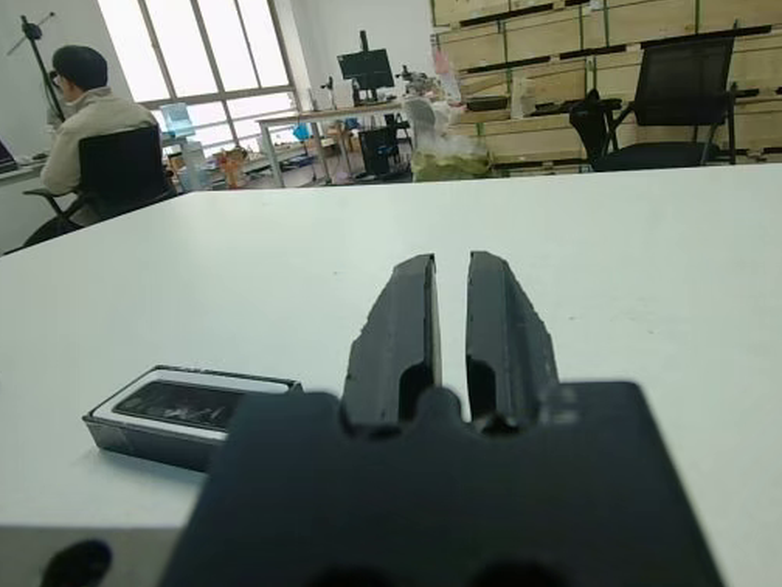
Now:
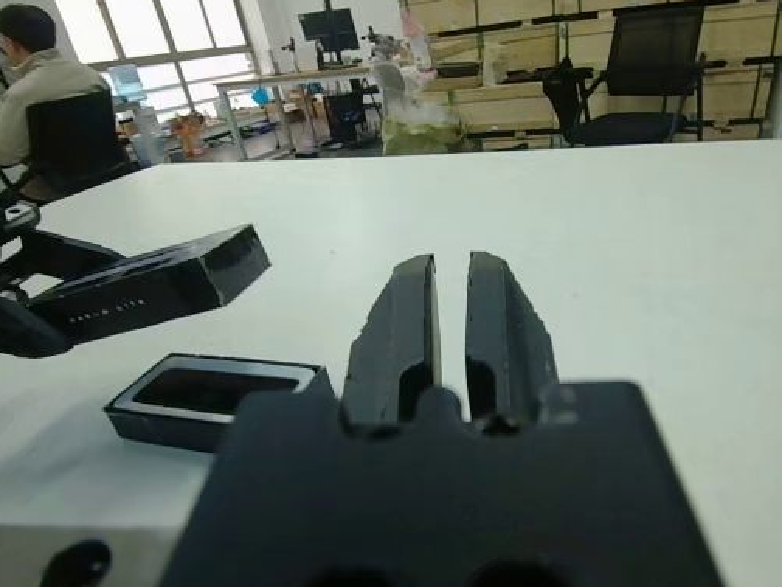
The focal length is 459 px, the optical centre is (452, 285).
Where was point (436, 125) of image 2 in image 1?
[464, 156]
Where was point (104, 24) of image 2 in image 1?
[158, 65]
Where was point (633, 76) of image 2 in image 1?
[662, 107]
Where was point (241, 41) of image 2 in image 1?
[284, 81]
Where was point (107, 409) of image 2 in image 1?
[86, 418]
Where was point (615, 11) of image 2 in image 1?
[643, 44]
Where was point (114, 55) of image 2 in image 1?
[166, 94]
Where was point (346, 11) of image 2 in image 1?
[382, 52]
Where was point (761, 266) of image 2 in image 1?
[773, 289]
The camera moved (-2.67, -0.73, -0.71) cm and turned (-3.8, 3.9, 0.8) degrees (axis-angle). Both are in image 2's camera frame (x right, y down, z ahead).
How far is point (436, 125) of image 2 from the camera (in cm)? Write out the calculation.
In image 1: (464, 156)
Lens distortion: small
Without the rotation = (464, 156) rotated by (3.8, -3.9, -0.8) degrees = (431, 122)
Disparity in x = 431 - 436 = -5 px, too small to triangulate
Depth by eye ~ 244.7 cm
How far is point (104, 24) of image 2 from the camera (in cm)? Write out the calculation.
In image 1: (158, 65)
Lens distortion: small
Without the rotation = (158, 65) rotated by (3.8, -3.9, -0.8) degrees = (96, 19)
Disparity in x = 96 - 104 = -8 px, too small to triangulate
Depth by eye ~ 354.5 cm
